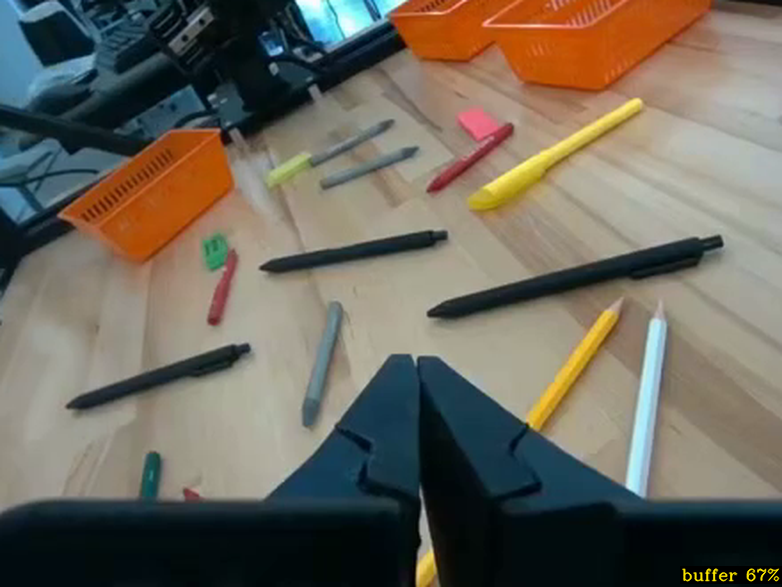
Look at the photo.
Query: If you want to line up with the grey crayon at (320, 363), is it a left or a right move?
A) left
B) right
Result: A) left
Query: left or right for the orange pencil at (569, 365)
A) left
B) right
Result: B) right
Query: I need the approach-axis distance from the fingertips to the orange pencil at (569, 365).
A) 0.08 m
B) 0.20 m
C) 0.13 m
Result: C) 0.13 m
